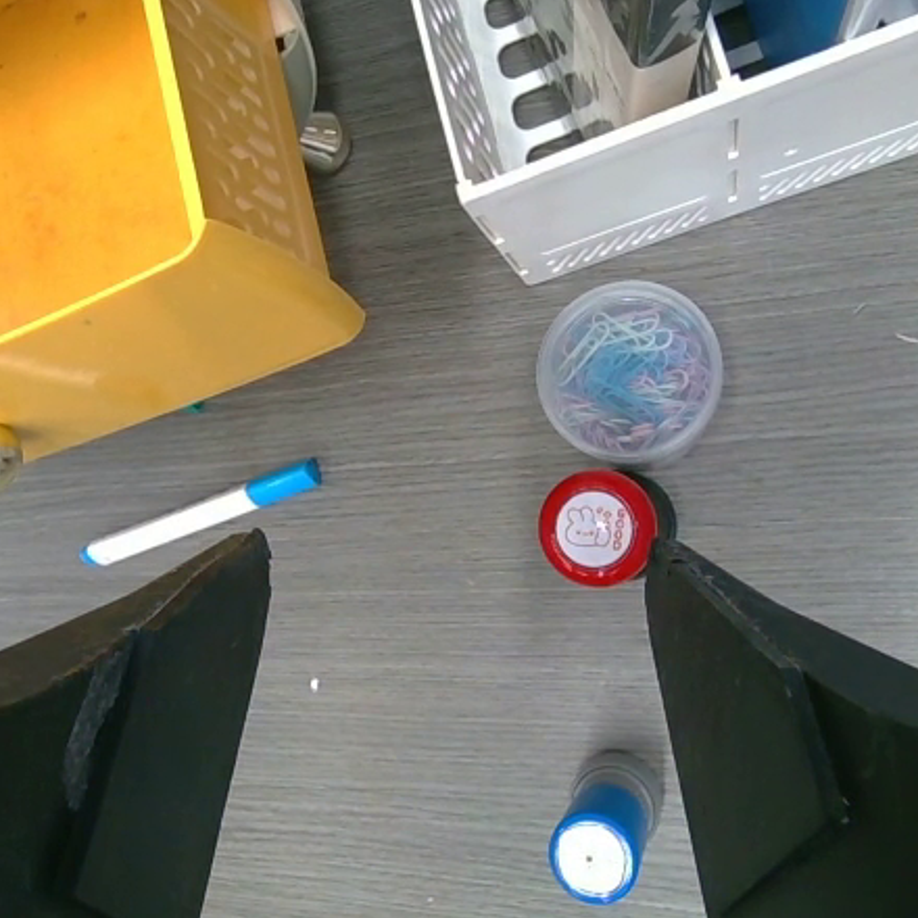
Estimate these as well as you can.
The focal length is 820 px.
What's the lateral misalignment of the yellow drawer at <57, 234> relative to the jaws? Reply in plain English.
It comes to 13.8 cm to the left.
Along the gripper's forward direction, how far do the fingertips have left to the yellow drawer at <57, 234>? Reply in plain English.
15.6 cm from the fingertips.
